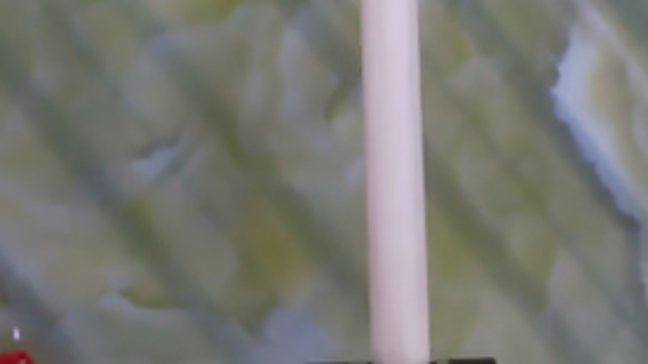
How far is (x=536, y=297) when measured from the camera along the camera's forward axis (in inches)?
12.74

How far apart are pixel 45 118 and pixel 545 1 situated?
15.6cm

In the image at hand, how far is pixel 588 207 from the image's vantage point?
0.320m

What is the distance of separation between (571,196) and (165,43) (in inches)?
5.20

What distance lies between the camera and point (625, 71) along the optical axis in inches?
12.43

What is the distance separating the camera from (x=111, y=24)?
0.324 metres

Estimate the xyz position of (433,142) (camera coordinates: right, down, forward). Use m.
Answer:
(0.033, -0.012, 0.321)

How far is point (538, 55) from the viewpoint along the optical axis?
317mm

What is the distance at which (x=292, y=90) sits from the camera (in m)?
0.323

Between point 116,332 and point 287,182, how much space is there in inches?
2.71

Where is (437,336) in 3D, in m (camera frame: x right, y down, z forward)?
(0.035, 0.047, 0.326)

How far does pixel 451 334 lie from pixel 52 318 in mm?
121

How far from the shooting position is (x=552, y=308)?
1.062 ft

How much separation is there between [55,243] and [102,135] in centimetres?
3.6

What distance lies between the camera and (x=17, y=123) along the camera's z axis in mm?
328

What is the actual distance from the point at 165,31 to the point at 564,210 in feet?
0.436

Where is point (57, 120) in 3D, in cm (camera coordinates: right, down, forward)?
(-8.0, -1.9, 32.7)

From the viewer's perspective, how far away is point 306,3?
32.0 cm
